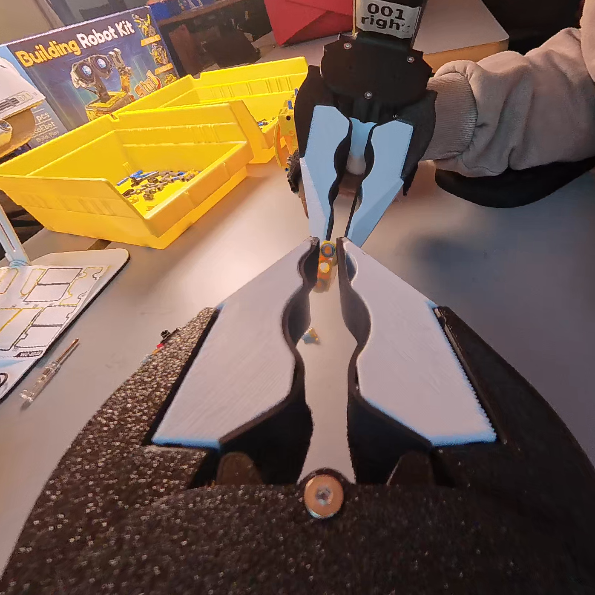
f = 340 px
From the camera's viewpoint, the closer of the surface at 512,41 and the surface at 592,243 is the surface at 592,243.
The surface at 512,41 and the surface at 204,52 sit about 30 inches from each other.
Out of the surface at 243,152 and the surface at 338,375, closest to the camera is the surface at 338,375.
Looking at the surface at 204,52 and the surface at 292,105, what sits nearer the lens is the surface at 292,105.
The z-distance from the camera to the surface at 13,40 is 22 inches.
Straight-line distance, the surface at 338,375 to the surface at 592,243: 10 inches.
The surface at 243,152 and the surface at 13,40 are 16 inches apart.
